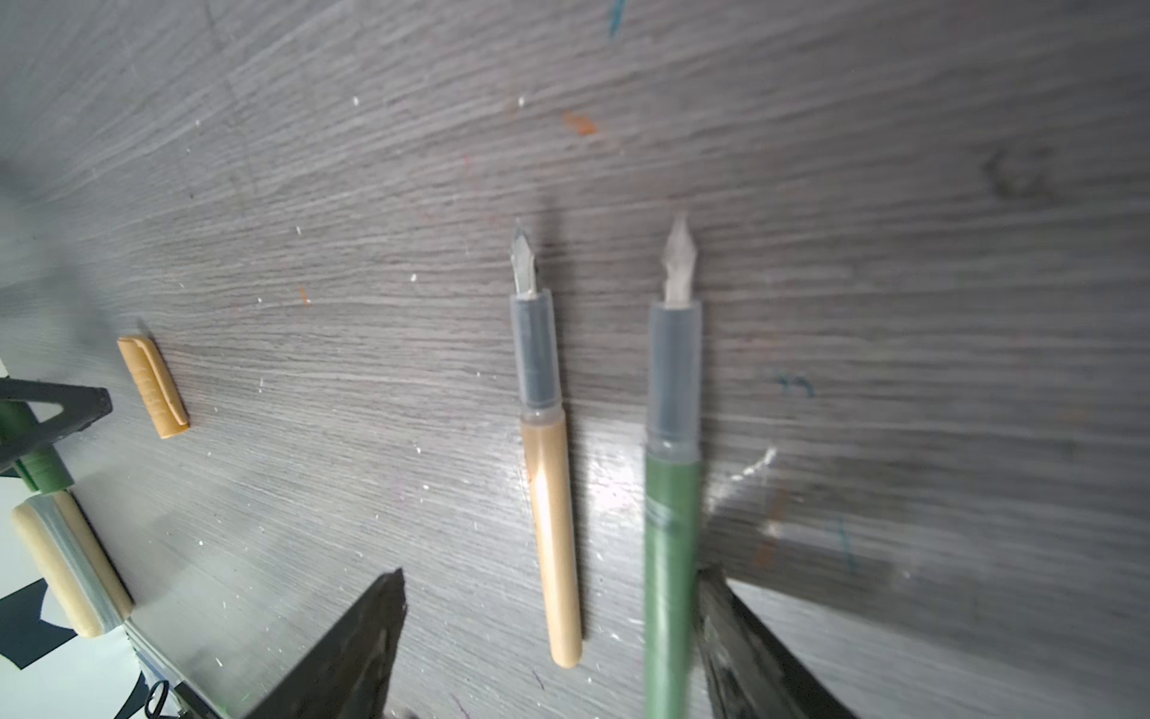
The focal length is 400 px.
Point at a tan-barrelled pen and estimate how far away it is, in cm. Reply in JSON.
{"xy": [533, 316], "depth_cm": 9.4}
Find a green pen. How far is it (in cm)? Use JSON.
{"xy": [677, 316], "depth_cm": 8.3}
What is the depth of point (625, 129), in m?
0.081
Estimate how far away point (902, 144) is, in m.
0.063
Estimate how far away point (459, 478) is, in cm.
13.7
